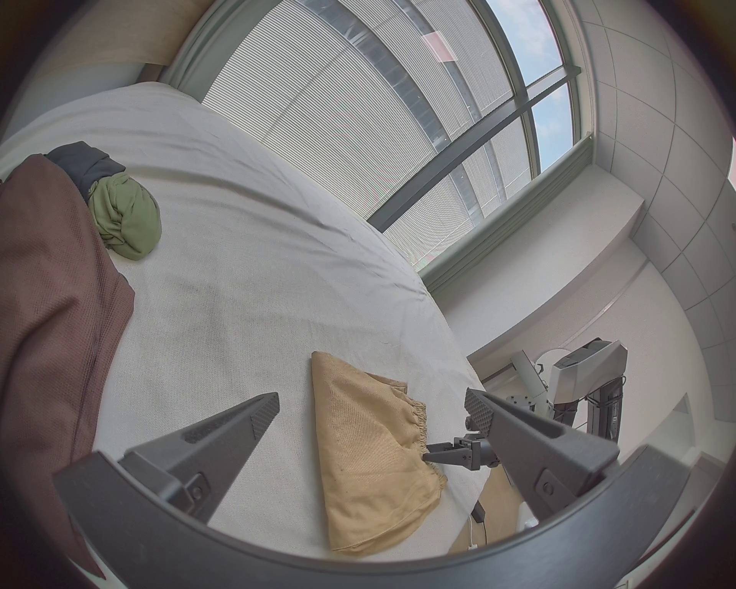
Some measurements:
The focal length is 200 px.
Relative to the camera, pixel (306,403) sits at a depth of 9 inches.
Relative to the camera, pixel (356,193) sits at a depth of 50 inches.
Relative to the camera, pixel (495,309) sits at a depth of 68 inches.
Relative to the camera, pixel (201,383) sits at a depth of 6 inches.
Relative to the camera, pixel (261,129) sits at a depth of 30 inches.
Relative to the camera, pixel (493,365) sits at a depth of 79 inches.
